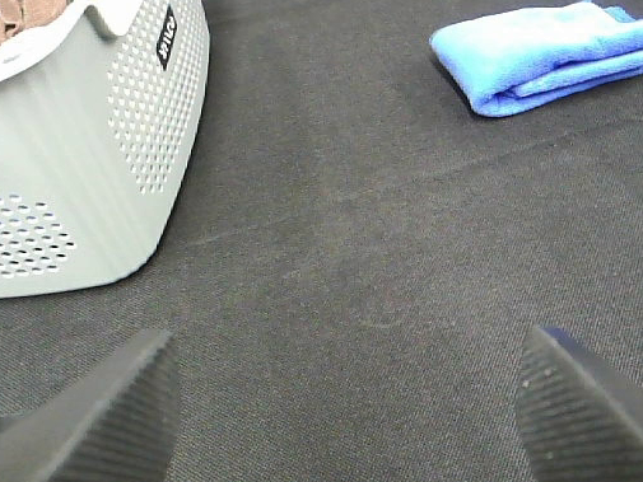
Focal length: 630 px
From the camera's viewpoint, the farther of the spot at (461, 392) and the spot at (282, 13) is the spot at (282, 13).
The camera sees the spot at (22, 295) at a depth of 17.7 inches.
The distance between the lens and the spot at (306, 122) is 21.3 inches.
The camera sees the spot at (344, 23) at a depth of 24.7 inches.
The spot at (158, 209) is at a depth of 18.0 inches.
From the viewpoint of this photo, the spot at (196, 370) is 16.0 inches away.
